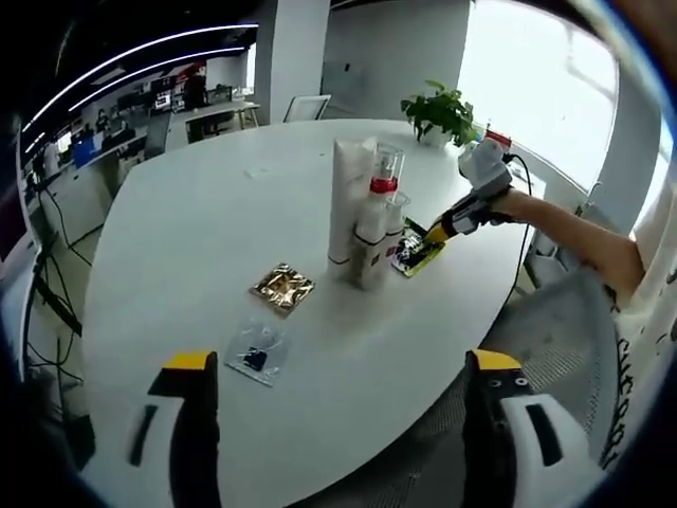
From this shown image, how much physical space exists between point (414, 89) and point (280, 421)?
3056 mm

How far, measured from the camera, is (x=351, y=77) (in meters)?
2.544

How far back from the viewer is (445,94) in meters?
0.771

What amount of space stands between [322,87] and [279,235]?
12.321 ft

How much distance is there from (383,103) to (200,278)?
10.180 ft

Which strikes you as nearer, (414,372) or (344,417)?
(344,417)

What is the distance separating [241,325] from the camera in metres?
0.234

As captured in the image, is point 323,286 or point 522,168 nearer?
point 323,286

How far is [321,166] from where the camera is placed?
1.896 ft

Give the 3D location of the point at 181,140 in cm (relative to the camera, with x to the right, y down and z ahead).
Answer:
(-157.6, -110.1, 153.7)

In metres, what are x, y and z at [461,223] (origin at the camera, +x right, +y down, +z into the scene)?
(0.182, -0.045, 0.306)

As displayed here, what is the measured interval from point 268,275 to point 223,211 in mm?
202

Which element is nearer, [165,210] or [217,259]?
[217,259]

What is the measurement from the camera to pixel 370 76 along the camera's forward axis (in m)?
2.353

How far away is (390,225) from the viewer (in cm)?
24.2

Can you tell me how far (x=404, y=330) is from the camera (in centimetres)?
25.2

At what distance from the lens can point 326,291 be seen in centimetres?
28.5

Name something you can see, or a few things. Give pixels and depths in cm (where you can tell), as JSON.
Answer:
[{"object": "gold sachet", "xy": [281, 288], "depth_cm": 27.9}, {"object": "round white table", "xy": [212, 221], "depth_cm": 36.7}, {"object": "plant", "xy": [442, 113], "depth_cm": 77.7}, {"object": "clear packet", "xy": [258, 351]}]
